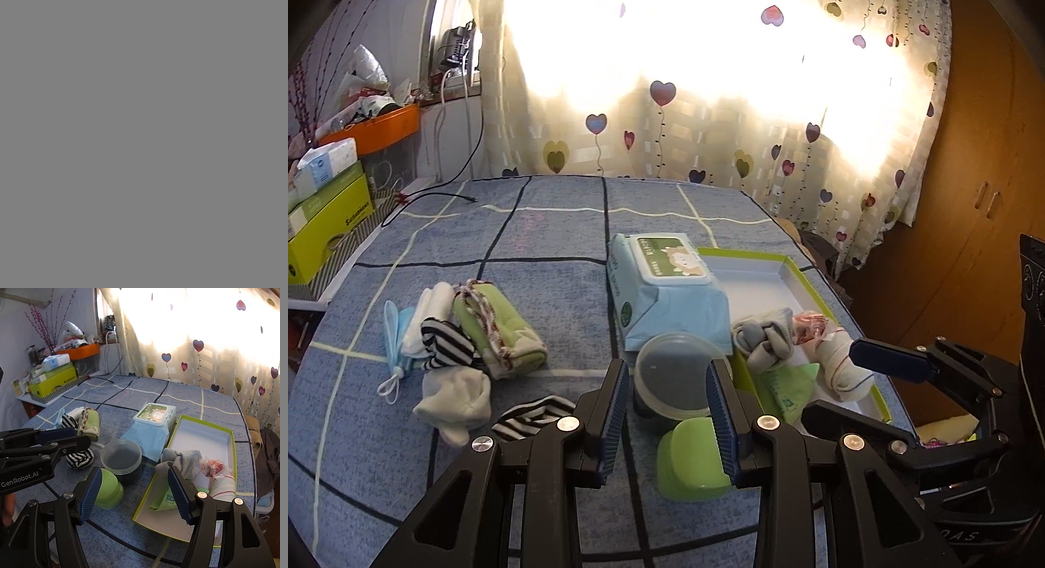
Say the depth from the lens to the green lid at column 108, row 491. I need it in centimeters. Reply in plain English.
It's 16.3 cm away.
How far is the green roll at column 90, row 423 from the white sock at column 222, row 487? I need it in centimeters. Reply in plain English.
Looks like 32.7 cm.
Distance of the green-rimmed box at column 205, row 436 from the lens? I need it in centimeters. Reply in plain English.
Roughly 32.0 cm from the viewpoint.
